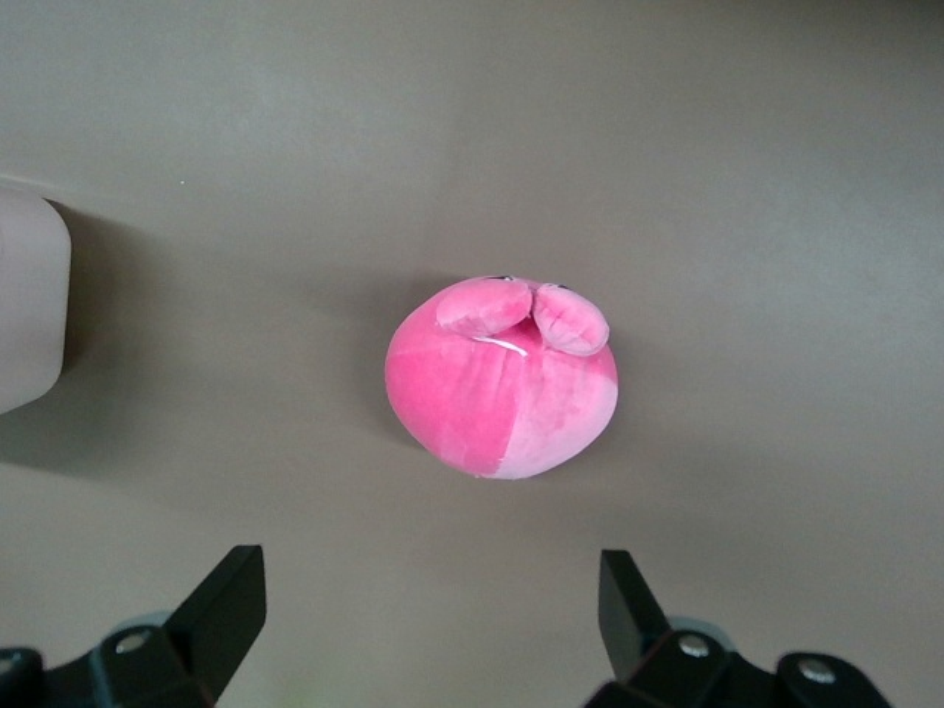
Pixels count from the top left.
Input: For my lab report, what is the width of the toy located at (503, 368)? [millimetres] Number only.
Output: 179
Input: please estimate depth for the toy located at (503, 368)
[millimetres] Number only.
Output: 393
